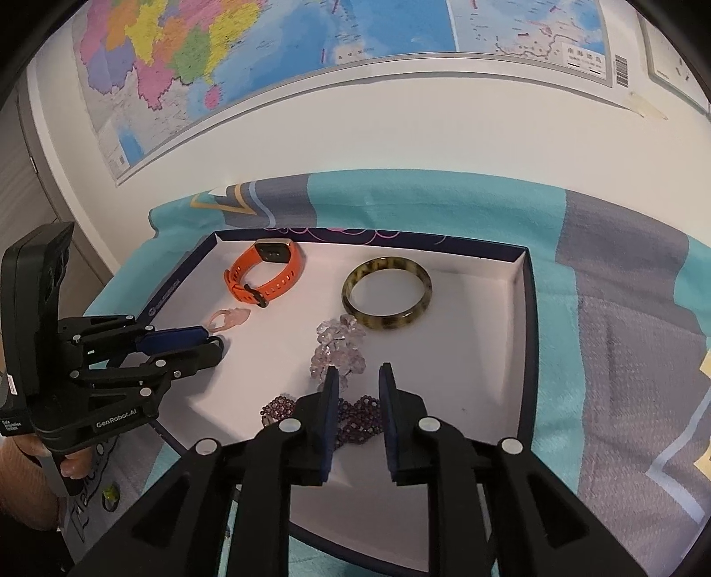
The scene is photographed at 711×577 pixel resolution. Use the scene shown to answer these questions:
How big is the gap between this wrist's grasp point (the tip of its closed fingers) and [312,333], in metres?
0.062

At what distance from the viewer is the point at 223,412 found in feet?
0.500

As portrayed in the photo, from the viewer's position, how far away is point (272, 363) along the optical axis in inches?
6.70

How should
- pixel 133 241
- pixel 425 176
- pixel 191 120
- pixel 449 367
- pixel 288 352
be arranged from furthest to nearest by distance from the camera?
pixel 133 241, pixel 191 120, pixel 425 176, pixel 288 352, pixel 449 367

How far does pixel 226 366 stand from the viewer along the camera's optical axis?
176mm

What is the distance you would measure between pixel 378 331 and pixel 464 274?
0.074m

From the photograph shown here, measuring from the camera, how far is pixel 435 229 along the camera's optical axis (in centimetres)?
24.1

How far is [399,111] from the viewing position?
19.1 cm

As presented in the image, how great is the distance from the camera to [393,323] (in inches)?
6.50

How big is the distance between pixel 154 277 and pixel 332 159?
0.288 meters

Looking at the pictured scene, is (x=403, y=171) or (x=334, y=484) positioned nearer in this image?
(x=334, y=484)

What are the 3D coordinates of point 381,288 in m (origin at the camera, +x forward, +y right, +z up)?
(0.193, 0.018, 0.013)

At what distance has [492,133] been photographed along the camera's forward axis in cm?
17.3

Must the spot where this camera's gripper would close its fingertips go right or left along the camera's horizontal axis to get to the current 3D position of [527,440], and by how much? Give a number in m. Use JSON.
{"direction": "right", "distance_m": 0.067}

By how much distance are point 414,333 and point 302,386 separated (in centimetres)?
7.5

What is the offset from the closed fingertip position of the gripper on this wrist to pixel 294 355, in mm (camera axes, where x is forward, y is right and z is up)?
(42, -41, 5)

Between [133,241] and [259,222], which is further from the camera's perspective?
[133,241]

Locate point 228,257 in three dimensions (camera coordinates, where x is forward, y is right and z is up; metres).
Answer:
(0.267, -0.138, 0.054)

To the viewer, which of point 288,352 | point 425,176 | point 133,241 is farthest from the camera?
point 133,241

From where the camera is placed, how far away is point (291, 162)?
27.3 centimetres

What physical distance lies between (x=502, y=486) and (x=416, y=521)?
6.6 cm

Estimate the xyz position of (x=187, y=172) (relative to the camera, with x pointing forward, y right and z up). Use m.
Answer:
(0.342, -0.277, 0.219)

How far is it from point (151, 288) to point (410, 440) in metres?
0.363

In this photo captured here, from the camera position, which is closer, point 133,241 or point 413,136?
point 413,136

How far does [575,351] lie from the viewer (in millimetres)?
126

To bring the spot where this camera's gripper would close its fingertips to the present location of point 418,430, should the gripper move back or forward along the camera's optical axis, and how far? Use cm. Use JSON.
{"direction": "back", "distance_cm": 5.5}

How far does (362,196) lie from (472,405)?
0.210 metres
